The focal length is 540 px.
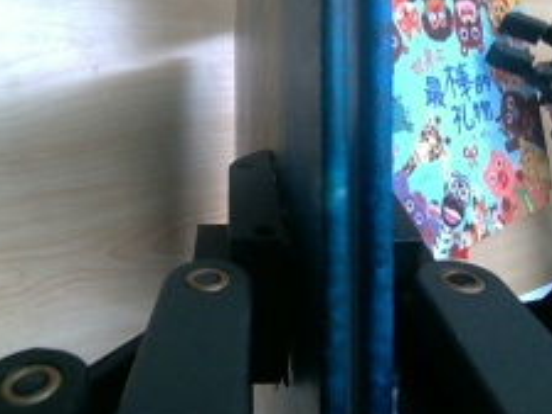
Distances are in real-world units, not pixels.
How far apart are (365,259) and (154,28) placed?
1.048ft

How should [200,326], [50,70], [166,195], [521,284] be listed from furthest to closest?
[521,284] → [166,195] → [50,70] → [200,326]

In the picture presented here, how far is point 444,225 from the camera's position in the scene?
19.54 inches

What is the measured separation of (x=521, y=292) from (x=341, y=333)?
59.4 centimetres

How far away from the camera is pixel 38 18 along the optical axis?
0.305m

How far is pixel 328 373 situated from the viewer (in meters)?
0.070

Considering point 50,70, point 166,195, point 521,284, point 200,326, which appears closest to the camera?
point 200,326

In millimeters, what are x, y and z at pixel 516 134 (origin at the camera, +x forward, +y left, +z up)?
(557, -244, 75)

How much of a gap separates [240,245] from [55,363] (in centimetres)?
3.3

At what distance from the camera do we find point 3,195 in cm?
29.6

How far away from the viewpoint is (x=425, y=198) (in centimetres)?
48.0

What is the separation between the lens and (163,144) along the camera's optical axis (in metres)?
0.353

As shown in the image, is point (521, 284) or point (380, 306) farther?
point (521, 284)

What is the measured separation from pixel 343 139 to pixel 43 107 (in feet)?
0.935

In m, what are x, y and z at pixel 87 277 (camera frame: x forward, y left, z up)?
(0.324, 0.116, -0.043)

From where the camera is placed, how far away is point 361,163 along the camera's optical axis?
0.069m

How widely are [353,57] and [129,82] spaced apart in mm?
297

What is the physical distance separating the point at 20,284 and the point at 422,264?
28.0cm

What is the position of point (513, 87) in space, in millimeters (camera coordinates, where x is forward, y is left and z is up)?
(556, -242, 123)

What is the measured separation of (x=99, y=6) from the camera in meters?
0.327

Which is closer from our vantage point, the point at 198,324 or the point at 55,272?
the point at 198,324

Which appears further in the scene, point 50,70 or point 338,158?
point 50,70

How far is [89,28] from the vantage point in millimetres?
323
